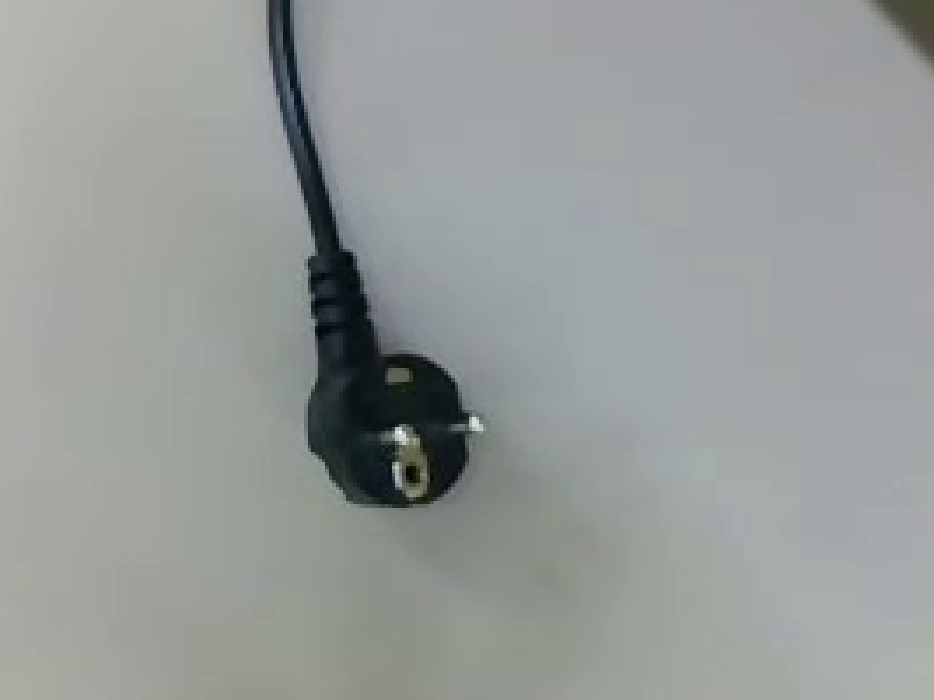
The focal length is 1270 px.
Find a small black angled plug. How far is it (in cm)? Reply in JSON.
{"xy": [386, 421], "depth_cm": 28.8}
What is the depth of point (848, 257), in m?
0.333
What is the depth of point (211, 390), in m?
0.325
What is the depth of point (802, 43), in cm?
33.0
